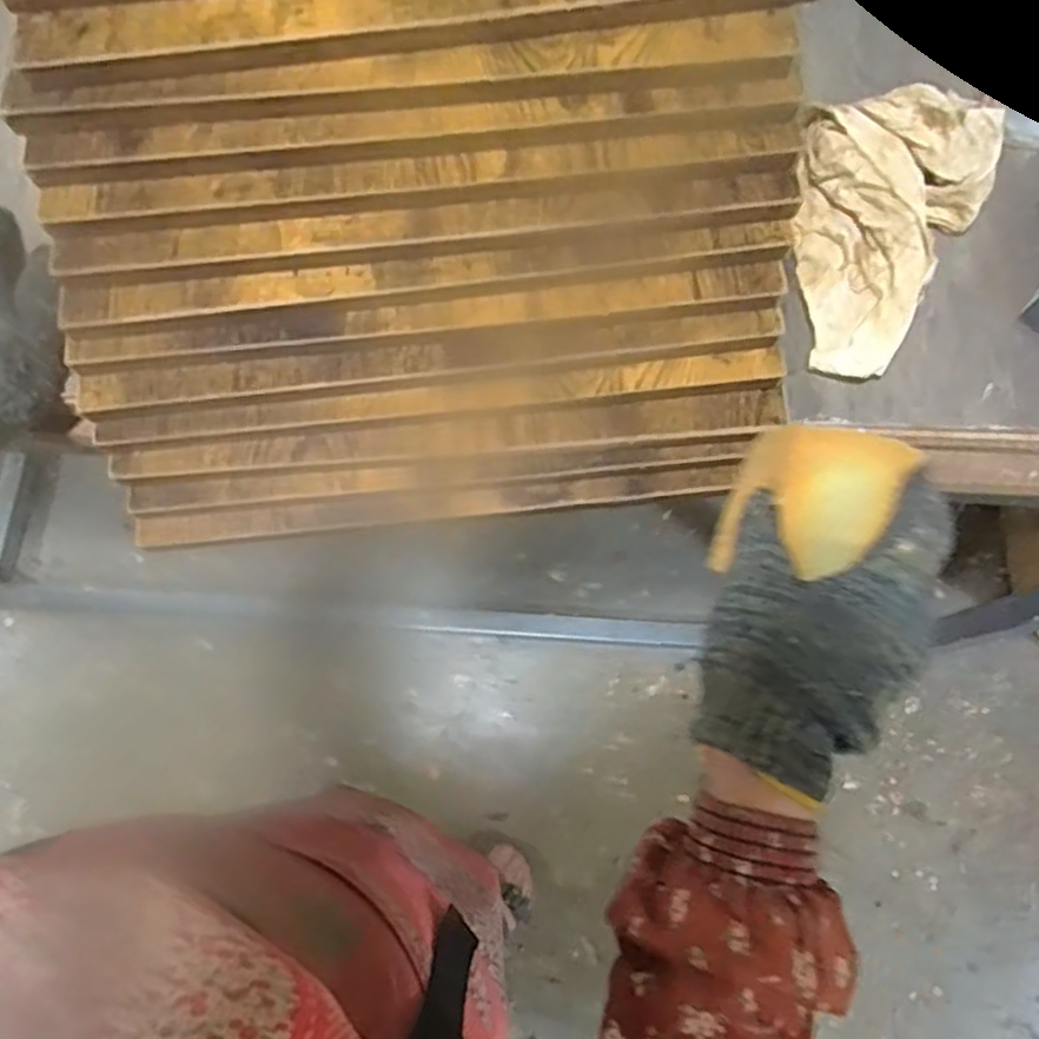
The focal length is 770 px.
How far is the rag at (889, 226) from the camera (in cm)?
41.8
